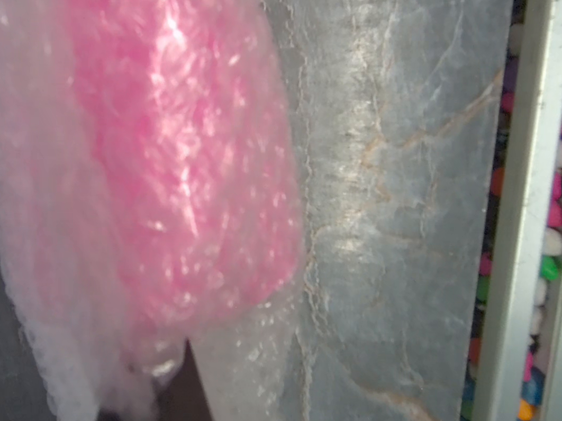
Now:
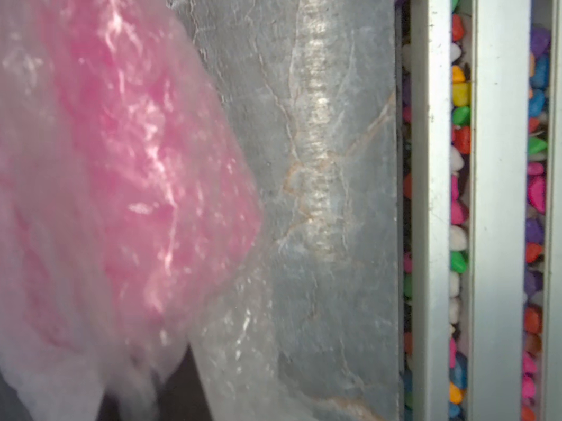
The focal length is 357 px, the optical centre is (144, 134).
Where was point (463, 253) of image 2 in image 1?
[557, 259]
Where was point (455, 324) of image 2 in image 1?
[535, 336]
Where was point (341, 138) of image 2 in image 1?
[434, 116]
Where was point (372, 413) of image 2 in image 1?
[428, 414]
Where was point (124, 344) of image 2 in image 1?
moved
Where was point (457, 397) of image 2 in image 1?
[527, 414]
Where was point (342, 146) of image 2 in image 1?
[434, 124]
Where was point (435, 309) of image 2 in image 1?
[514, 315]
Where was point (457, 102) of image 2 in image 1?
out of view
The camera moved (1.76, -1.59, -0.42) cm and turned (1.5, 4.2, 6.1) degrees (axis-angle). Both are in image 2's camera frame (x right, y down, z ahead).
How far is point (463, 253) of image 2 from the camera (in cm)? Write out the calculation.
Same point in image 1: (557, 259)
Lens distortion: small, but non-square pixels can throw off triangulation
Estimated depth ≈ 15.8 cm
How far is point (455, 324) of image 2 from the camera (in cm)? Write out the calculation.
Same point in image 1: (535, 336)
Lens distortion: small, but non-square pixels can throw off triangulation
Estimated depth ≈ 16.3 cm
